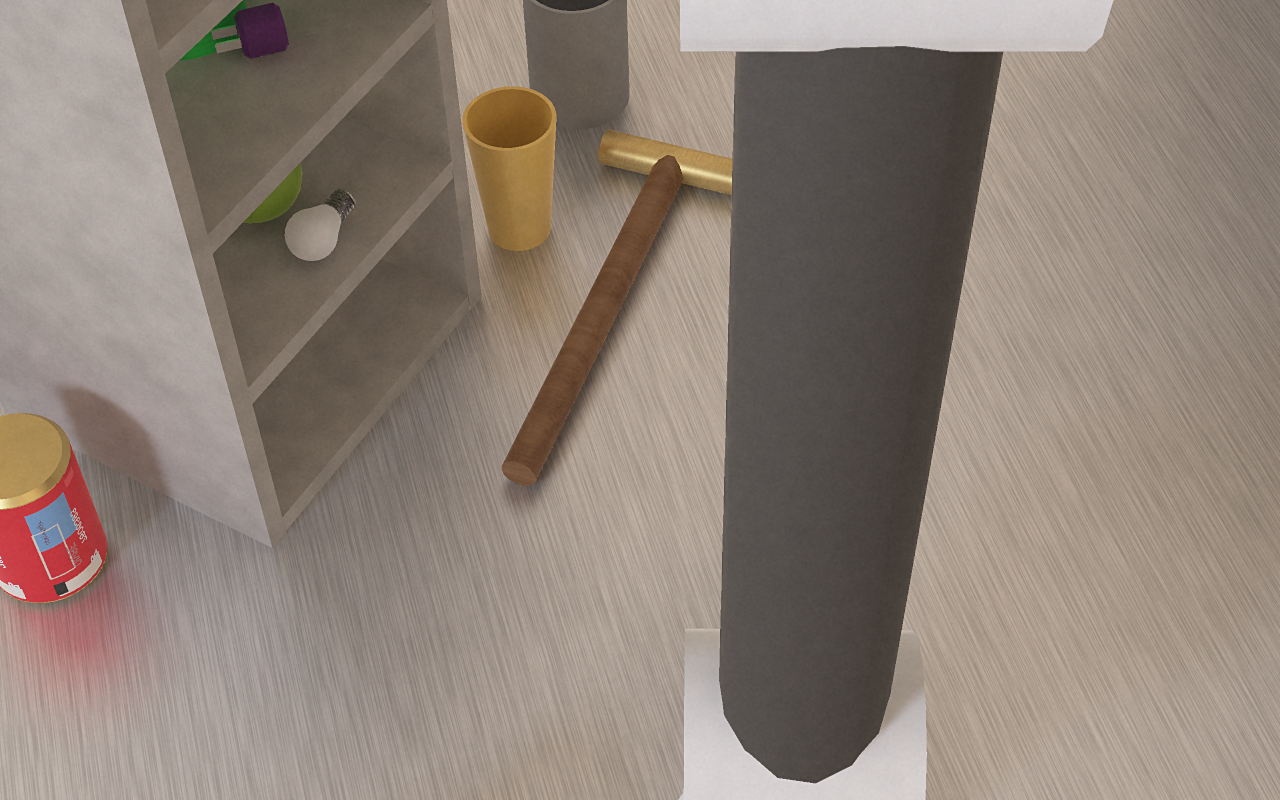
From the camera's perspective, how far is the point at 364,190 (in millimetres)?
1319

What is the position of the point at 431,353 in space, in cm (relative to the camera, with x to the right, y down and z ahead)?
(-14.6, -3.3, 142.1)

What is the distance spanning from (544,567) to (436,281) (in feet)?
0.825

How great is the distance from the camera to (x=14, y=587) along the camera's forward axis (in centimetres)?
128.1

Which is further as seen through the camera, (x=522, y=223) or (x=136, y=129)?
(x=522, y=223)

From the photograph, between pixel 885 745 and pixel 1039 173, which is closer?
pixel 885 745

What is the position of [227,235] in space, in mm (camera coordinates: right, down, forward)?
(-230, -92, 1130)

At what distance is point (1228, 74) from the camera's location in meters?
1.592

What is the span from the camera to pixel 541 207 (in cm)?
145.6

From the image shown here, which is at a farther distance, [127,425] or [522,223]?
[522,223]

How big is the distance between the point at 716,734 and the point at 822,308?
36.0 cm

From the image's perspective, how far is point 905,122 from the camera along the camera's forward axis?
23.99 inches

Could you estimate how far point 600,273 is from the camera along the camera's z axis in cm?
144.0

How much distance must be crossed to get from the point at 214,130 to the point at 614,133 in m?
0.426

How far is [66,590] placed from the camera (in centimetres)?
128.9

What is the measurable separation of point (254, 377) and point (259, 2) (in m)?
0.230

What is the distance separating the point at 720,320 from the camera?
143.8 cm

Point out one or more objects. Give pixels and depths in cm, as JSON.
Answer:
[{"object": "plug", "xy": [255, 32], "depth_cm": 118.4}, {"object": "bulb", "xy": [318, 227], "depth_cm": 125.7}]
